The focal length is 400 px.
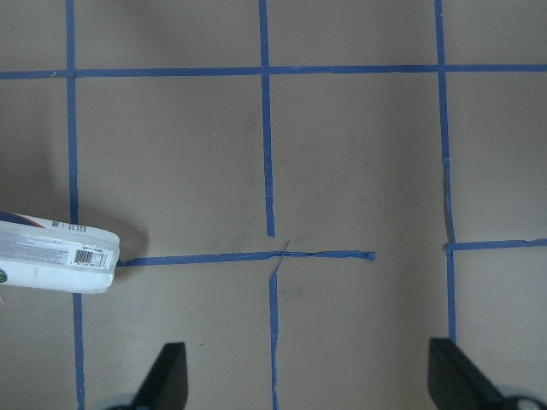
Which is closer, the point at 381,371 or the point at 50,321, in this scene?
the point at 50,321

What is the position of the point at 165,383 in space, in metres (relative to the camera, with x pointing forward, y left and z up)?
(0.118, 0.033, -0.053)

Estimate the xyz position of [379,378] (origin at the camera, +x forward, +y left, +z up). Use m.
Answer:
(0.535, -0.142, -0.233)

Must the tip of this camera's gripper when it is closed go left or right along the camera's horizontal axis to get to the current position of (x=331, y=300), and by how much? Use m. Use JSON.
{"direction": "right", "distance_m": 0.063}

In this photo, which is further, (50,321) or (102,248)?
(50,321)

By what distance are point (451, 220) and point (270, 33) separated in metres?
0.346

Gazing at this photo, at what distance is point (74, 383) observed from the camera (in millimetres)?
501

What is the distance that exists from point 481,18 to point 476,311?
39.8 cm

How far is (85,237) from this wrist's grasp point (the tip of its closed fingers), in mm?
361

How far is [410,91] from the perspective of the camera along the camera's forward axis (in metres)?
0.528

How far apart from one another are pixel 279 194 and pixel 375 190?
0.128 meters

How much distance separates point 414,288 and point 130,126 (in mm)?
427

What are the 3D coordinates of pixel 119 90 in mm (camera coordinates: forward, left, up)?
(496, 194, 145)

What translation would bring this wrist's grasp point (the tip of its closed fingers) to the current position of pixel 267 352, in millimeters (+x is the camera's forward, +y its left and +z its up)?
(360, 22, -134)

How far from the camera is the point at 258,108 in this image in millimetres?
512

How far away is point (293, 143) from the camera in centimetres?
51.7

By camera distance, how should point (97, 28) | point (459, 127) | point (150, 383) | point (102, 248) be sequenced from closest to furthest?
point (150, 383) → point (102, 248) → point (97, 28) → point (459, 127)

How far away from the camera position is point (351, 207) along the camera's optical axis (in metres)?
0.525

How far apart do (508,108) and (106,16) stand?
54.0cm

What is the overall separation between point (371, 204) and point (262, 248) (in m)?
0.155

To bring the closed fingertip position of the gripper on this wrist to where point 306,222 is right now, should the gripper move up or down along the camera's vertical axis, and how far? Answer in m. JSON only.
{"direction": "up", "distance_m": 0.037}

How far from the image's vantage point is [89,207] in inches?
19.58

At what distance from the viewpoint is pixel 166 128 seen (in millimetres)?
502

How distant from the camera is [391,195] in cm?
52.9

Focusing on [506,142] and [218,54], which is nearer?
[218,54]

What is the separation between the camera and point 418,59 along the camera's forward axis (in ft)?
1.731

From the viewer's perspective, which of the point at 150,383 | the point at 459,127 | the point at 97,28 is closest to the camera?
the point at 150,383
